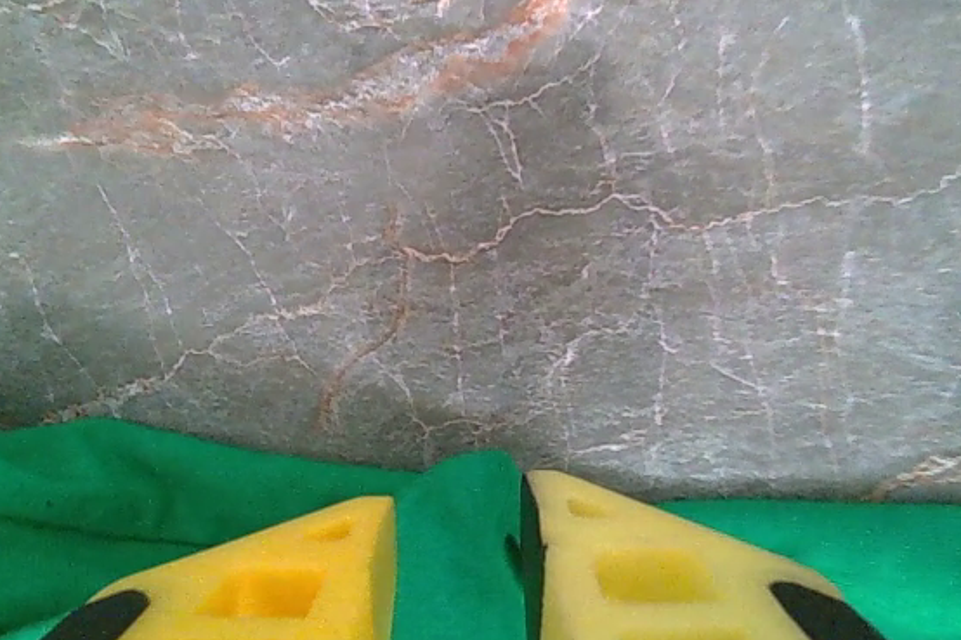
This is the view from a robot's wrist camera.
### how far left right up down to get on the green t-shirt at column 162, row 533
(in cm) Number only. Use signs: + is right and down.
-5.5, 2.9

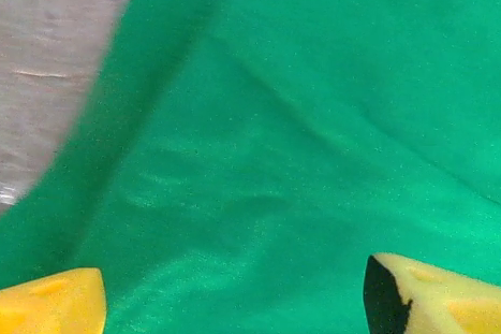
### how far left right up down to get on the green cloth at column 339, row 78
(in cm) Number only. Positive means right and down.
2.8, -3.4

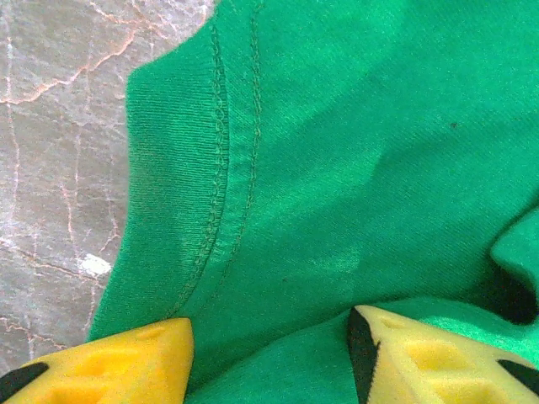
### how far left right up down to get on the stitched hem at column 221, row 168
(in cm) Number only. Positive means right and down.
-1.2, -4.4

